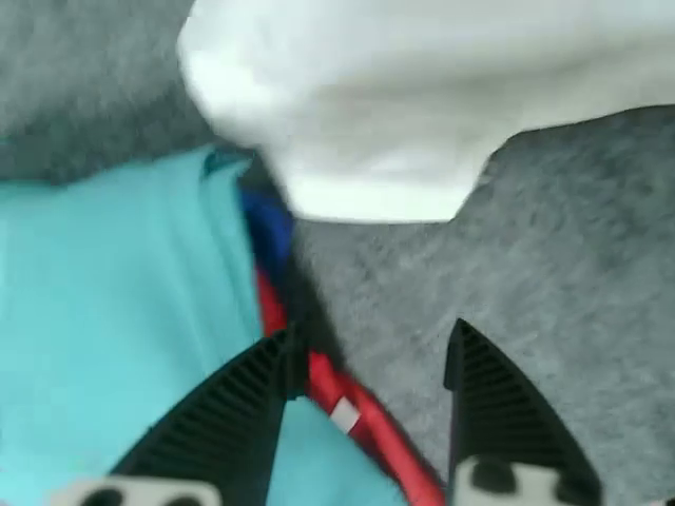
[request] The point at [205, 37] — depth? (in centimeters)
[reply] I'd estimate 19.7 centimeters.
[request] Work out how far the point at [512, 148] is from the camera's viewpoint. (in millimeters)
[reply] 185 millimeters or so.
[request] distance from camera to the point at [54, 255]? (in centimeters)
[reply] 15.4 centimeters or so.
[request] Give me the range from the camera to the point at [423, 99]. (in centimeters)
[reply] Close to 18.7 centimeters.
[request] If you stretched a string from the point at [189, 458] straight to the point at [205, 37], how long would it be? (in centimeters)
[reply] About 17.1 centimeters.
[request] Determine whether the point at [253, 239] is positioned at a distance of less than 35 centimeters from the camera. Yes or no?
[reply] yes
